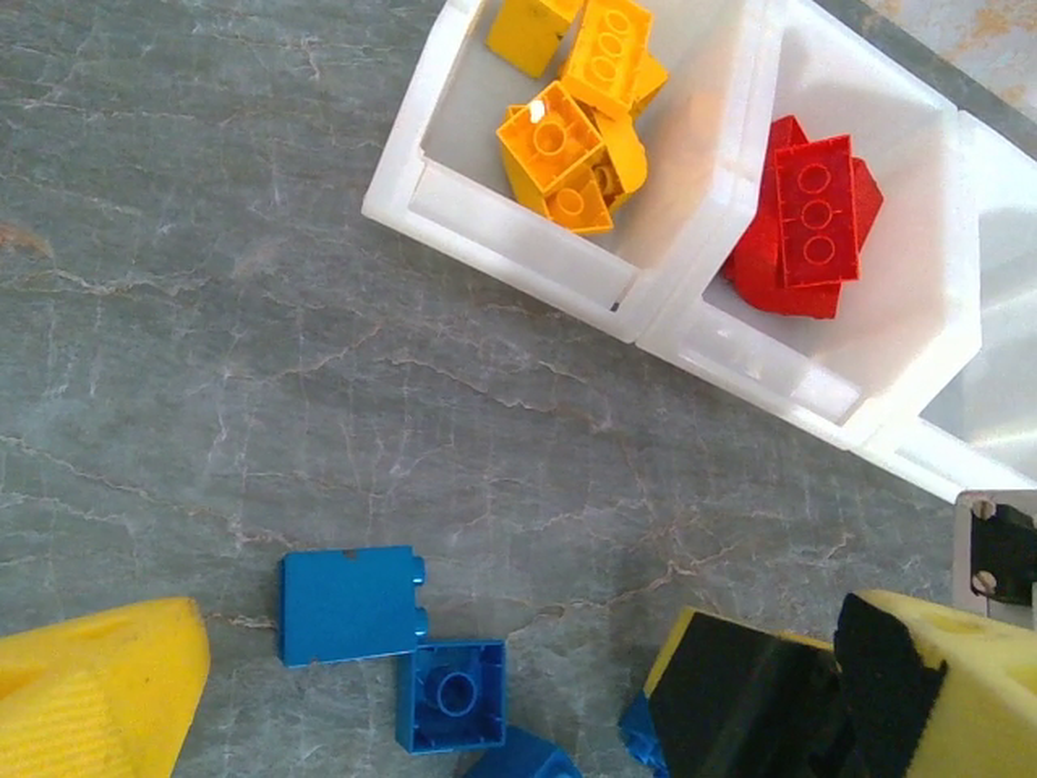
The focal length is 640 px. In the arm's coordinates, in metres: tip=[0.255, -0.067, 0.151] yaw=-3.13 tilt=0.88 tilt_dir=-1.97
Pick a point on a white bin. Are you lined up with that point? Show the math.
White bin: at (438, 190)
Going straight down, the gripper lands at: (364, 620)
Gap right in the image: about 0.015 m
Gap up in the image: about 0.147 m
Image right, in the arm's axes = (cos(yaw), sin(yaw)) = (cos(-3.13), sin(-3.13)) = (-1.000, -0.012)
Image up, in the arm's axes = (-sin(yaw), cos(yaw)) = (0.012, -1.000)
Move = gap right * image right + gap up * image up = 0.015 * (-1.000, -0.012) + 0.147 * (0.012, -1.000) = (-0.013, -0.147) m
New position = tip + move = (0.255, -0.067) + (-0.013, -0.147) = (0.242, -0.214) m
Length of the move = sqrt((-0.013)^2 + (-0.147)^2) = 0.148 m
Lined up (within 0.02 m)? 0.148 >= 0.02, so no
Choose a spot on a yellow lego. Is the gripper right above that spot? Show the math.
Yellow lego: at (553, 141)
Going straight down, the gripper lands at: (364, 620)
Gap right in the image: about 0.063 m
Gap up in the image: about 0.185 m
Image right, in the arm's axes = (cos(yaw), sin(yaw)) = (cos(-3.13), sin(-3.13)) = (-1.000, -0.012)
Image up, in the arm's axes = (-sin(yaw), cos(yaw)) = (0.012, -1.000)
Move = gap right * image right + gap up * image up = 0.063 * (-1.000, -0.012) + 0.185 * (0.012, -1.000) = (-0.061, -0.186) m
New position = tip + move = (0.255, -0.067) + (-0.061, -0.186) = (0.194, -0.253) m
Length of the move = sqrt((-0.061)^2 + (-0.186)^2) = 0.196 m
Lined up (within 0.02 m)? 0.196 >= 0.02, so no
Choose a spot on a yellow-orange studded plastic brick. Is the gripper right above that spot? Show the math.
Yellow-orange studded plastic brick: at (610, 47)
Going straight down, the gripper lands at: (364, 620)
Gap right in the image: about 0.091 m
Gap up in the image: about 0.243 m
Image right, in the arm's axes = (cos(yaw), sin(yaw)) = (cos(-3.13), sin(-3.13)) = (-1.000, -0.012)
Image up, in the arm's axes = (-sin(yaw), cos(yaw)) = (0.012, -1.000)
Move = gap right * image right + gap up * image up = 0.091 * (-1.000, -0.012) + 0.243 * (0.012, -1.000) = (-0.088, -0.244) m
New position = tip + move = (0.255, -0.067) + (-0.088, -0.244) = (0.167, -0.311) m
Length of the move = sqrt((-0.088)^2 + (-0.244)^2) = 0.259 m
Lined up (within 0.02 m)? 0.259 >= 0.02, so no
